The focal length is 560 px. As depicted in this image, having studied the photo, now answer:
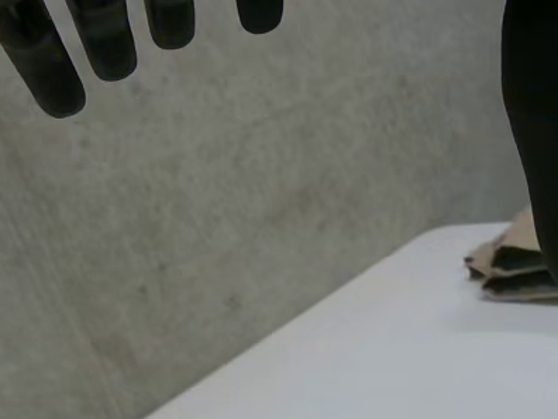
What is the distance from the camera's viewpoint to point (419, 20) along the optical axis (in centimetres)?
107.6

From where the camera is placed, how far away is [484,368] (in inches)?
20.47

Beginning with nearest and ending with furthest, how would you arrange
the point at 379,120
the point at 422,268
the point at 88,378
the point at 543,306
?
1. the point at 543,306
2. the point at 88,378
3. the point at 422,268
4. the point at 379,120

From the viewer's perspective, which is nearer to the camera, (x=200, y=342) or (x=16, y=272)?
(x=16, y=272)

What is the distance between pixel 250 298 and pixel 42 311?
0.956 feet

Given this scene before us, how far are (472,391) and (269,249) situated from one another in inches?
16.37

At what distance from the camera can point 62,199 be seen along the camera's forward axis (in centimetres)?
68.2

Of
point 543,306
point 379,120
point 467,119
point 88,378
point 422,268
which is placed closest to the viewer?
point 543,306

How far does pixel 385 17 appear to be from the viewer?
102.5cm

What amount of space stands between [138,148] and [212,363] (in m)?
0.315

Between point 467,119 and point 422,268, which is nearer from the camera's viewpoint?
point 422,268

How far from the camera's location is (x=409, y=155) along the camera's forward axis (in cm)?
103.4

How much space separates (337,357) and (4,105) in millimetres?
498

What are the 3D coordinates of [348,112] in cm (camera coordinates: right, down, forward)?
(11.9, -16.6, 95.8)

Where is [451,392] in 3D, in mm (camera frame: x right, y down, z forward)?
(160, 170, 504)

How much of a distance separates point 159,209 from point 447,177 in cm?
60.1

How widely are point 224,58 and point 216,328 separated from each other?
39.5 cm

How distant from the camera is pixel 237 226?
32.21 inches

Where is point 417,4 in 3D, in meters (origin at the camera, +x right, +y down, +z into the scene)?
(0.265, -0.390, 1.076)

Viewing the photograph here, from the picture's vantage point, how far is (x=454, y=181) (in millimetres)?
1102

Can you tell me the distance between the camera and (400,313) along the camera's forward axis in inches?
28.17

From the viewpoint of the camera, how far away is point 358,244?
94.8 cm
